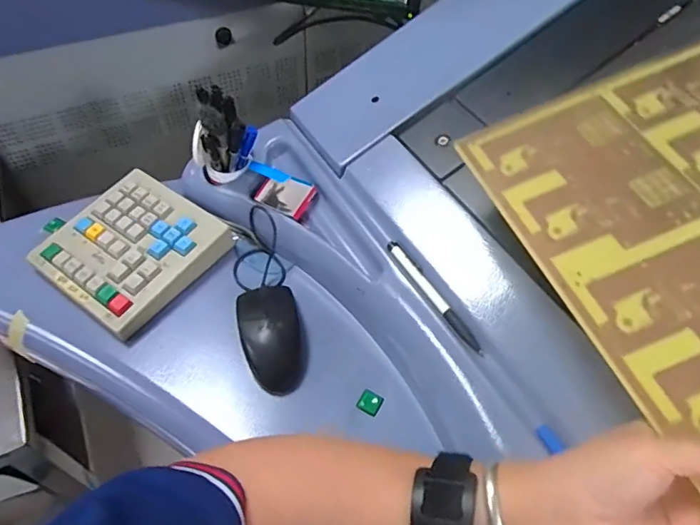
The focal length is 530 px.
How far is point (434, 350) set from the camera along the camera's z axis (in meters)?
0.47

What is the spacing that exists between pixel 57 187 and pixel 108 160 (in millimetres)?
108

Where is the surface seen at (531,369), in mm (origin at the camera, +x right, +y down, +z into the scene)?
(144, 85, 418)

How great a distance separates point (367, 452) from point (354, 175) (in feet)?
1.09

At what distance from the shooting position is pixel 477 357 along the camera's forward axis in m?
0.45

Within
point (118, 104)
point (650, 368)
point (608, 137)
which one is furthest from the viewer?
point (118, 104)

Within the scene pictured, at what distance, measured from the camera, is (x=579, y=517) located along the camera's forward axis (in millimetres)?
281

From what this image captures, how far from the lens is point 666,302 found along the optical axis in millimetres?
344

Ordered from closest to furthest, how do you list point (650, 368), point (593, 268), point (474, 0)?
point (650, 368), point (593, 268), point (474, 0)

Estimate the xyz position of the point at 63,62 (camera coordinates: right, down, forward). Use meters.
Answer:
(-0.498, -0.348, 0.915)

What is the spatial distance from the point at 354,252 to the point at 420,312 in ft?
0.32

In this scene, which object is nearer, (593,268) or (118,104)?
(593,268)

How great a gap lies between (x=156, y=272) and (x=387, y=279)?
0.24 meters

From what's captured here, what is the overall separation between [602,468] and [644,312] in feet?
0.37

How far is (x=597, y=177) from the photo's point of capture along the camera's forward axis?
1.323ft

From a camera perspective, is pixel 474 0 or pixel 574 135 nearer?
pixel 574 135

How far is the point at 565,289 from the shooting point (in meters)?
0.36

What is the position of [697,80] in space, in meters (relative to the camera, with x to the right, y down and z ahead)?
(0.288, -0.151, 0.436)

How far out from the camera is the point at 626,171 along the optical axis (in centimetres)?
40.1

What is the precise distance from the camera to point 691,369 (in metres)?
0.32

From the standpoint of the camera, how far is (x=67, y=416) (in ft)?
2.73

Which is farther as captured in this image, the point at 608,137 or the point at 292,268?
the point at 292,268

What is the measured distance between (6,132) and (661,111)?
3.230 feet
